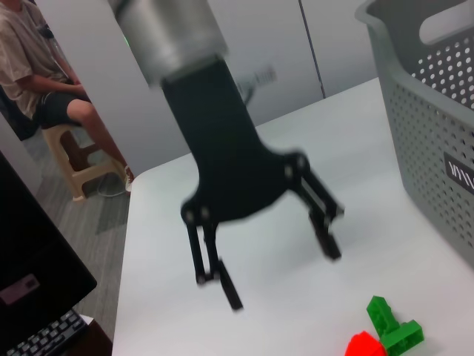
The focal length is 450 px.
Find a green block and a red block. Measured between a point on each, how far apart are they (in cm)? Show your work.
Green block: pixel (384, 322), depth ≈ 34.8 cm
Red block: pixel (363, 345), depth ≈ 33.4 cm
Offset across the image ≈ 2.3 cm
Depth offset = 34.8 − 33.4 = 1.4 cm
Total distance = √(offset across the image² + depth offset²) = √(2.3² + 1.4²) = 2.7 cm
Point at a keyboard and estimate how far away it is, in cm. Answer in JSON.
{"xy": [52, 339], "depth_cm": 75.2}
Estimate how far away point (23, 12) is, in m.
2.065
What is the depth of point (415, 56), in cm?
44.5
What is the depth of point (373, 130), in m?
0.599
